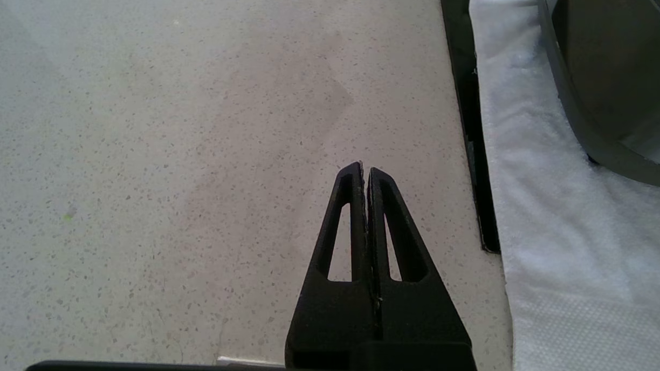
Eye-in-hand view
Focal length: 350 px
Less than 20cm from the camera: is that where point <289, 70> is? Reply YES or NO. NO
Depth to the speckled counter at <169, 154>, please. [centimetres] 35.3cm
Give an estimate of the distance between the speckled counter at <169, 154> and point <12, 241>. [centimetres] 15.0cm
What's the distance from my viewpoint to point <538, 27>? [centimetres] 45.7cm
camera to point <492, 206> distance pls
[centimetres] 33.1cm
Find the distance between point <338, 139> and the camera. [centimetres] 37.1cm
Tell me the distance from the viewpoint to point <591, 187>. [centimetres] 33.4cm
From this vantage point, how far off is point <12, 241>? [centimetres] 29.9cm
